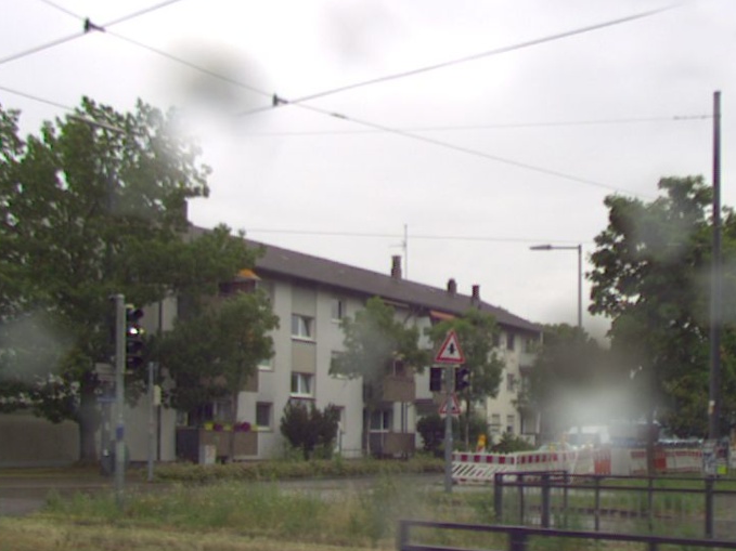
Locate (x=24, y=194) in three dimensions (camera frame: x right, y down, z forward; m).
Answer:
(-13.42, -3.01, 43.48)

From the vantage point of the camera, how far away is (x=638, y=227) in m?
32.2

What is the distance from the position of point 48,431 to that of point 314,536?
3258cm

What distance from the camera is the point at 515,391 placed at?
73672 mm

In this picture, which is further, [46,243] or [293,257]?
[293,257]

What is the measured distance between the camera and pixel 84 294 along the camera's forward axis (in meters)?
36.4

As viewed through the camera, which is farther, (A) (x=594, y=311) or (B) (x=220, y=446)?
(B) (x=220, y=446)

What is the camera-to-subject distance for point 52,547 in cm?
1305

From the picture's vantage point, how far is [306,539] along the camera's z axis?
14589 mm

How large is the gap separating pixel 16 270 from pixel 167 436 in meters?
8.92

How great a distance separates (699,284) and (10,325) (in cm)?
2473

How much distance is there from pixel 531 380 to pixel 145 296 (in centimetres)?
3081

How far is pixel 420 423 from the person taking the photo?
202 ft

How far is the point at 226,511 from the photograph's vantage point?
16232 millimetres

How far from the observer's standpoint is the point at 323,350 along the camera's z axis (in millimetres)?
54624

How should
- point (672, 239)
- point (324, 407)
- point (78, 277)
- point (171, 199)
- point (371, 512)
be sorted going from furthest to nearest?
point (324, 407) → point (78, 277) → point (171, 199) → point (672, 239) → point (371, 512)

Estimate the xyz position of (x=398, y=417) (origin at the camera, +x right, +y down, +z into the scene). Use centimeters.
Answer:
(174, 777, 6028)

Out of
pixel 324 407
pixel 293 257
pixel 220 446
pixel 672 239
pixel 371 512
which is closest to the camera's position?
pixel 371 512

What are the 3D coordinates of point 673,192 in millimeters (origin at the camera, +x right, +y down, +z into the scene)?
(9334, -2424, 33243)

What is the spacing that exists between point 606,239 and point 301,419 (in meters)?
19.6

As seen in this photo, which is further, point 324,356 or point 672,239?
point 324,356

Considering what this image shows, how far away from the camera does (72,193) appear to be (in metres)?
41.6

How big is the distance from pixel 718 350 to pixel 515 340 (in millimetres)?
41997
